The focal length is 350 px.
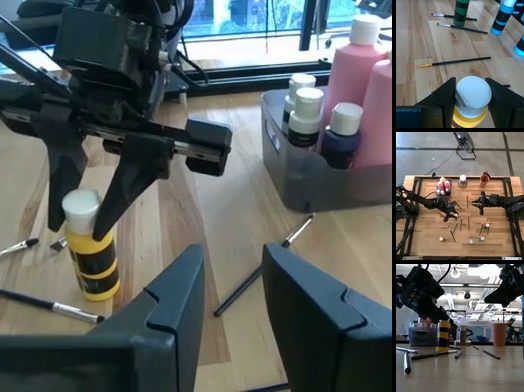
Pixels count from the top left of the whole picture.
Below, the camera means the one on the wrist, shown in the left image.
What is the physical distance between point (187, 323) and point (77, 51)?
0.630 feet

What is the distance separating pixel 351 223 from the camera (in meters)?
0.354

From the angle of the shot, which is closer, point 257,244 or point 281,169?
point 257,244

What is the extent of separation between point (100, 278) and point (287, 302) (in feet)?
0.720

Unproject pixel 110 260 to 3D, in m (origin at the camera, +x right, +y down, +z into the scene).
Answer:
(-0.065, 0.050, 0.273)

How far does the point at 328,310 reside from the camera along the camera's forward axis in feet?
0.213

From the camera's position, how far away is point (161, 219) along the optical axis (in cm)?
37.1

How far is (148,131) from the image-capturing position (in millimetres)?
261

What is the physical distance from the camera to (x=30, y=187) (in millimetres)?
421

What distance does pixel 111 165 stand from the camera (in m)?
0.452

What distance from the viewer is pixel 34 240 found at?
0.349m

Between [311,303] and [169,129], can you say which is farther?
[169,129]

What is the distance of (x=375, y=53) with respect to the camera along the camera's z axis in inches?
12.99

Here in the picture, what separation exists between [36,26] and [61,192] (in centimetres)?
69.3

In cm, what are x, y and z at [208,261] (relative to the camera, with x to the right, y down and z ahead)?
(1.2, 6.0, 32.5)

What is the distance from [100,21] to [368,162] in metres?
0.278

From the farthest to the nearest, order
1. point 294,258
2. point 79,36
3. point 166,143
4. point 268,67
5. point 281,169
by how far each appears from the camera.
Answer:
point 268,67, point 281,169, point 166,143, point 79,36, point 294,258
